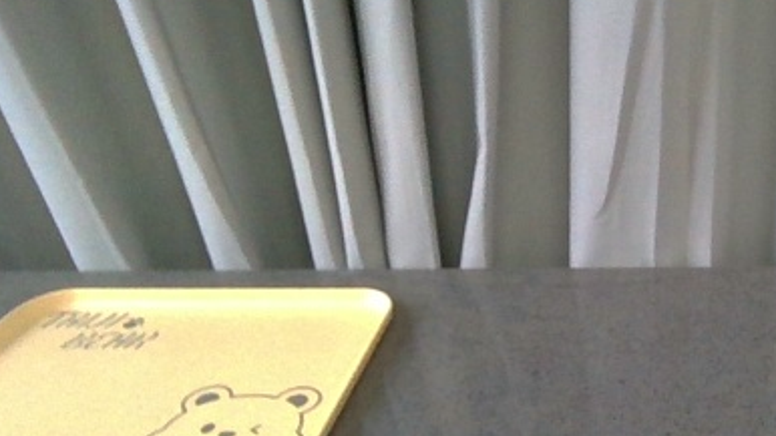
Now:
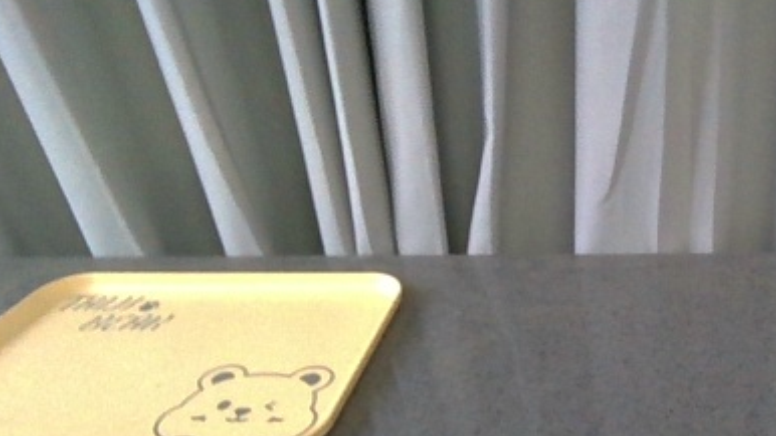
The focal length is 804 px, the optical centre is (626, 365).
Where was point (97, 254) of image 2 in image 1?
[82, 268]
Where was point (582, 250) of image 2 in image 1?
[577, 263]
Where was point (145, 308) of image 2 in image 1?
[129, 325]
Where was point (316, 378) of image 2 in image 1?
[303, 400]
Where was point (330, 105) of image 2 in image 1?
[319, 116]
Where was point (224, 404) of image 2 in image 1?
[207, 428]
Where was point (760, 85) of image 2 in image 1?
[760, 95]
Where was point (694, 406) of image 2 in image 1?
[692, 429]
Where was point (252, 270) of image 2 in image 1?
[239, 285]
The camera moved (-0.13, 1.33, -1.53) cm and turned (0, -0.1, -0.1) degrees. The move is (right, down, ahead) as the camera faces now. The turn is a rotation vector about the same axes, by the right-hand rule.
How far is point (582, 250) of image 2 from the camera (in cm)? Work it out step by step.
Same point in image 1: (577, 263)
Lens distortion: small
With the camera's turn undone = (577, 263) rotated by (0, 0.1, 0.1) degrees = (579, 263)
Shift in y = 263 - 250 = 13 px
Pixels from centre = 263 - 365 = -102 px
Depth = (focal length × move down - pixels from centre × move ahead) / shift = (804 × 1.33 - (-102) × (-1.53)) / 13 = (1069.32 - 156.06) / 13 = 913.26 / 13 = 70.3 cm
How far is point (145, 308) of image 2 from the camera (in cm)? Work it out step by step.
Same point in image 1: (129, 325)
Lens distortion: small
With the camera's turn undone = (129, 325) rotated by (0, 0.1, 0.1) degrees = (131, 324)
Shift in y = 324 - 308 = 16 px
Pixels from centre = 324 - 365 = -41 px
Depth = (focal length × move down - pixels from centre × move ahead) / shift = (804 × 1.33 - (-41) × (-1.53)) / 16 = (1069.32 - 62.73) / 16 = 1006.59 / 16 = 62.9 cm
